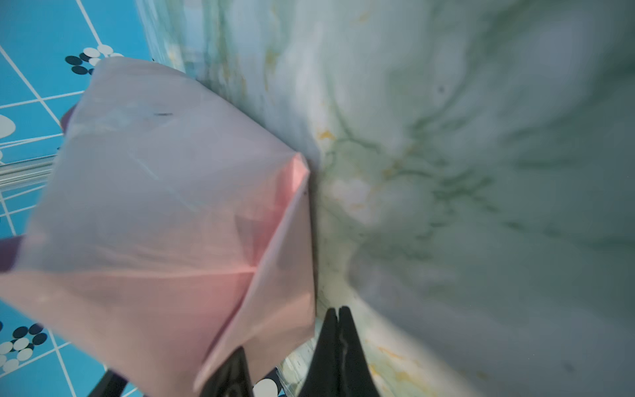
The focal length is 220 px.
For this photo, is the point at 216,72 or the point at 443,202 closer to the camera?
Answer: The point at 443,202
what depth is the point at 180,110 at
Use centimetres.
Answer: Approx. 12.0 centimeters
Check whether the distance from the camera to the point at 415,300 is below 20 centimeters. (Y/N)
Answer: Y
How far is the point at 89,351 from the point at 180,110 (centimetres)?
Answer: Approx. 10.2 centimeters
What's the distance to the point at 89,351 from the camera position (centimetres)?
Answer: Approx. 7.1 centimeters
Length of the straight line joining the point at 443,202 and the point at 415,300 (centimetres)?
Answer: Approx. 3.7 centimeters
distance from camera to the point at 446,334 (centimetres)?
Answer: Approx. 6.8 centimeters
